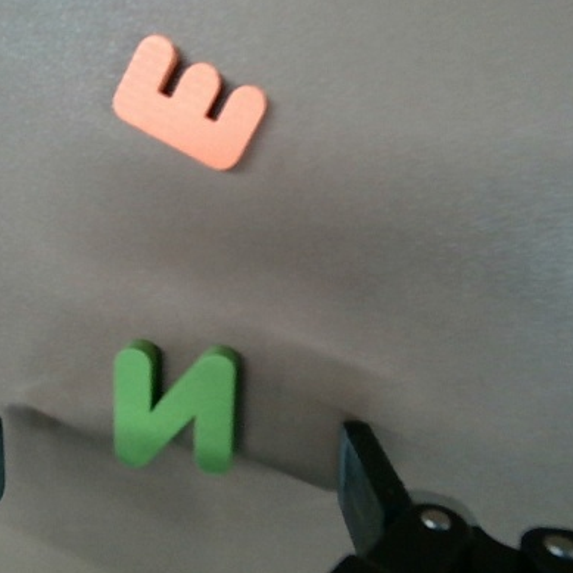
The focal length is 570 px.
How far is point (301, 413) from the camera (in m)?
0.146
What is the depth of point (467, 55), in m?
0.128
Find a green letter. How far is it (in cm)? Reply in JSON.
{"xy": [149, 419], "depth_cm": 14.3}
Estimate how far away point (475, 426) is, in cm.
14.2
